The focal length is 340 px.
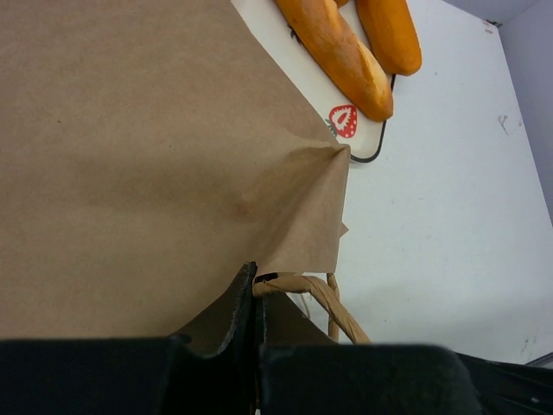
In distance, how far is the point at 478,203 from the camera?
0.58m

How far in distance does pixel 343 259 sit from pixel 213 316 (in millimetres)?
339

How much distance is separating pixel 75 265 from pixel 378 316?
1.100ft

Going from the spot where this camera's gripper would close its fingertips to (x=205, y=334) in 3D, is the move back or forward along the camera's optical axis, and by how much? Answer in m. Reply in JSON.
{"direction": "back", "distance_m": 0.075}

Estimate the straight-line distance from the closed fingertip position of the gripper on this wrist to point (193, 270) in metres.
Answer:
0.11

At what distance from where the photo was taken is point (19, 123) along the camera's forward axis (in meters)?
0.23

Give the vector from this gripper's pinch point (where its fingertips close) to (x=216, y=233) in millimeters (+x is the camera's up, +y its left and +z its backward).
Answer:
(7, 39, -93)

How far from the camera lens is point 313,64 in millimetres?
456

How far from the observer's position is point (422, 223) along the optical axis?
0.50m

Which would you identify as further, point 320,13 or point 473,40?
point 473,40

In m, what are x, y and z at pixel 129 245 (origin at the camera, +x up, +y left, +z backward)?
(-0.025, 0.108, -0.238)

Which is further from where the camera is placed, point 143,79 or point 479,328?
point 479,328

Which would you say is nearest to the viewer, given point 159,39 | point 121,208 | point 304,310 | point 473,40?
point 121,208

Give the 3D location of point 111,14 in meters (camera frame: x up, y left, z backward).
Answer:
(0.154, 0.135, -0.262)

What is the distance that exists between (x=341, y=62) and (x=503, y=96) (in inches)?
19.31

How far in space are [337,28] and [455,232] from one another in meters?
0.35

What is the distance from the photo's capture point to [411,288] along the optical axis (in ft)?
1.49

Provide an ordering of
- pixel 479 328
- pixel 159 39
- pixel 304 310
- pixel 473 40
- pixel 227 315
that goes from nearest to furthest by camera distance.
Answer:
pixel 227 315, pixel 159 39, pixel 304 310, pixel 479 328, pixel 473 40

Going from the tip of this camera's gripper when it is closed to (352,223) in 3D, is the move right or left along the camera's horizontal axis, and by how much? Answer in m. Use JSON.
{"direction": "right", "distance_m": 0.099}

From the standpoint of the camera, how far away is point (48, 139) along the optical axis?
0.760ft

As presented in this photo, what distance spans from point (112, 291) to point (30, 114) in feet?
0.45

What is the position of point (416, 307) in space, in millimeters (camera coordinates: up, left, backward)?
(-131, -180, -451)

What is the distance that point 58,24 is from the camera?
0.827 feet

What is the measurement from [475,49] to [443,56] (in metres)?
0.13

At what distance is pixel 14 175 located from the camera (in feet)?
0.74

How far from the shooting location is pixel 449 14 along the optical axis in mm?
687

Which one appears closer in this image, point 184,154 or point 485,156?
point 184,154
